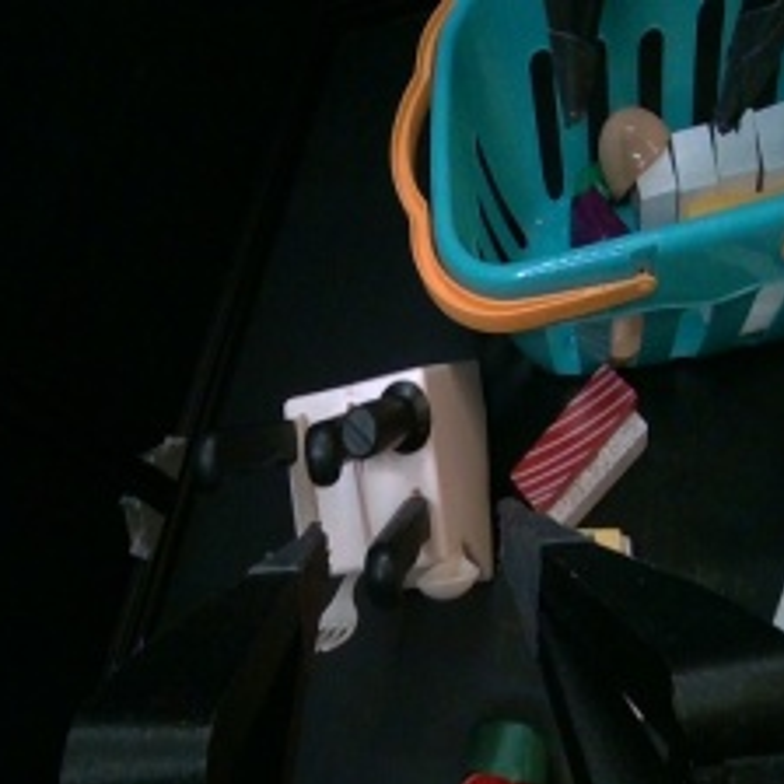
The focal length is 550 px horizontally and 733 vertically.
camera-to-basket distance ... 24.4 cm.
length (the green stem) ... 3.7 cm.
straight-line distance the basket at (516, 313) to the knife sharpener at (404, 481) ... 7.6 cm.
the green stem distance to camera ... 26.6 cm.
